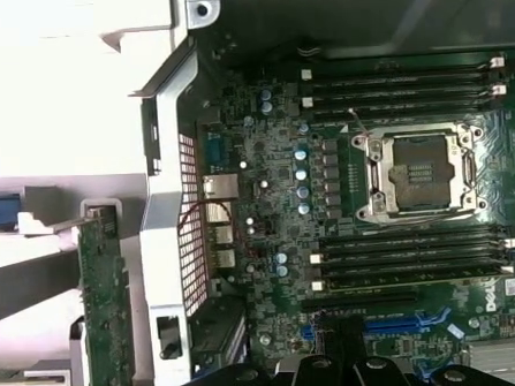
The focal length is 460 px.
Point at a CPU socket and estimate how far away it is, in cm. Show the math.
Position in the image: (421, 165)
Edges: (366, 176), (474, 170)
Size in the image = √((474 − 366)² + (176 − 170)²) = 108 px
True size ≈ 8.4 cm
Depth = focal length × true size / size in the image = 460 × 8.4 / 108 = 35.8 cm
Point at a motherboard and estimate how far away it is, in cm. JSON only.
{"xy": [415, 194], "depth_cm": 34.8}
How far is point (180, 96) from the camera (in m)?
0.216
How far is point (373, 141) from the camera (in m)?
0.346
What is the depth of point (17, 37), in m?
0.363
